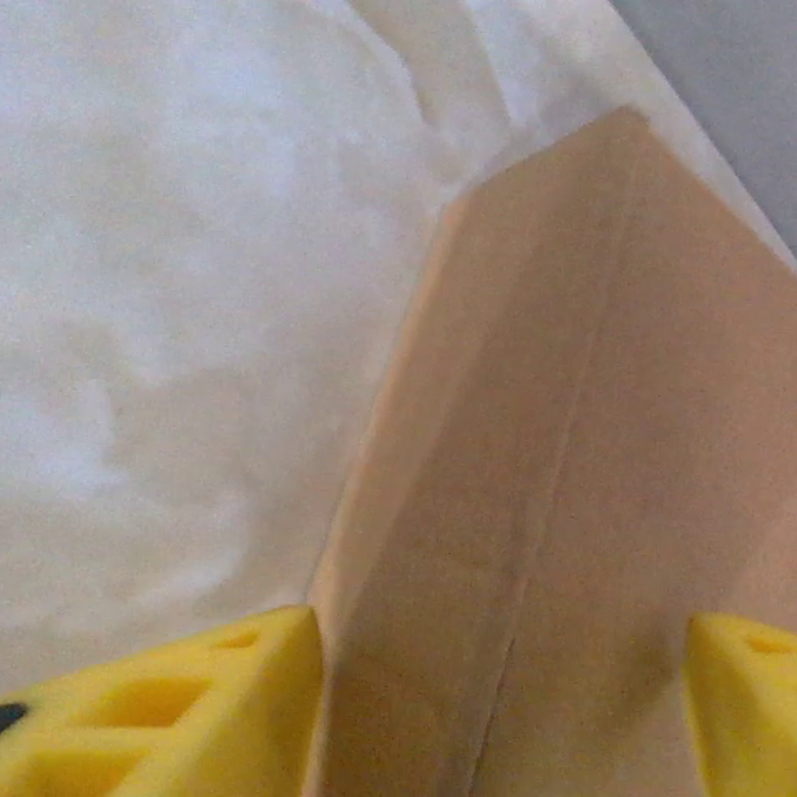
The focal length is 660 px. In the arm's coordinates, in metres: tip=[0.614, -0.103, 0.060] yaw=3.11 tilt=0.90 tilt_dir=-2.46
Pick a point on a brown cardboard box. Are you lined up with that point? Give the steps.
Brown cardboard box: at (631, 432)
Where the gripper would land, going straight down: (502, 642)
Offset right in the picture ≈ 0.013 m
Offset up in the picture ≈ 0.030 m
Picture right, in the arm's axes = (cos(yaw), sin(yaw)) = (cos(3.11), sin(3.11)) = (-1.000, 0.032)
Picture up, in the arm's axes = (-sin(yaw), cos(yaw)) = (-0.032, -1.000)
Move = offset right × picture right + offset up × picture up = 0.013 × (-1.000, 0.032) + 0.030 × (-0.032, -1.000) = (-0.014, -0.030) m
Target = tip + move = (0.614, -0.103) + (-0.014, -0.030) = (0.600, -0.133) m
Length of the move = √((-0.014)² + (-0.030)²) = 0.033 m
Lined up (within 0.02 m)? 0.033 ≥ 0.02, so no
